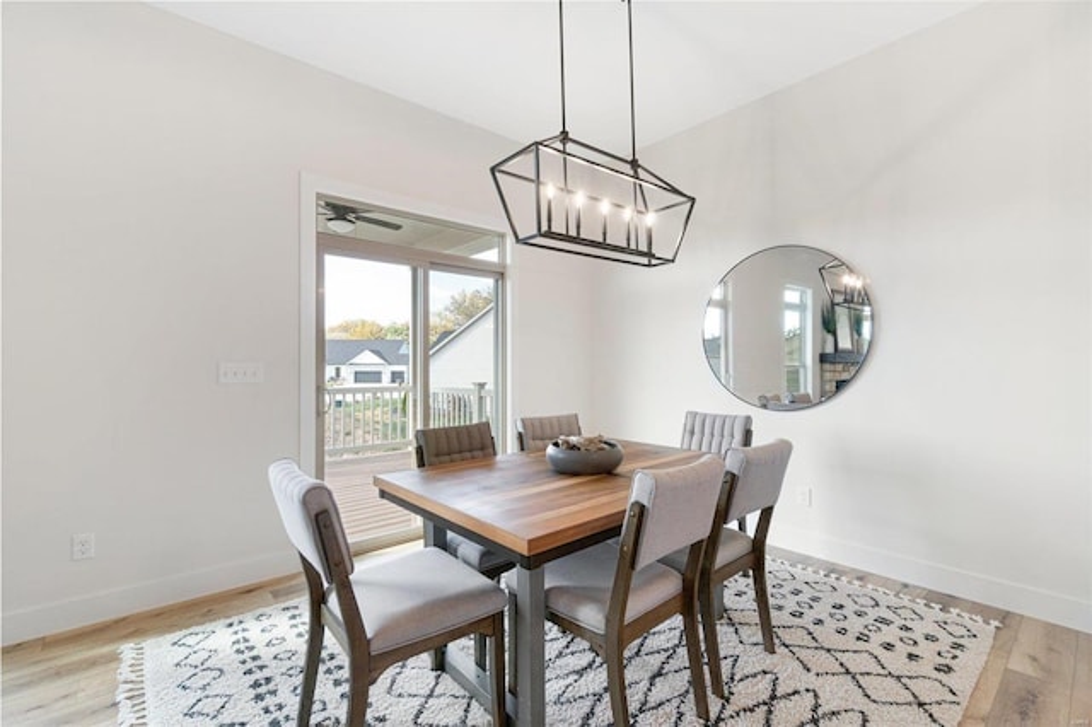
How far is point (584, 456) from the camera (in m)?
2.131
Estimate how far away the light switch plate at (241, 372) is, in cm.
277.1
